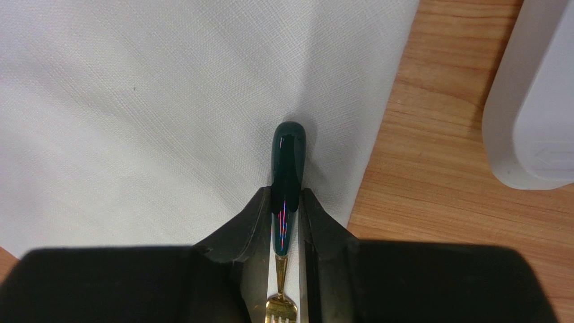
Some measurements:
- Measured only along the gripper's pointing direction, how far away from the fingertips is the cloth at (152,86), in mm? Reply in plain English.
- The approach depth from the fingertips to the cloth at (152,86) is about 30 mm.
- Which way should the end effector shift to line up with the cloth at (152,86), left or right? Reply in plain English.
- The lateral correction needed for the cloth at (152,86) is to the left.
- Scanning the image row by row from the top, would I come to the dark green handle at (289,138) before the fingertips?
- Yep.
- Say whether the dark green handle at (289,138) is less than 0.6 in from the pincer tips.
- Nope.
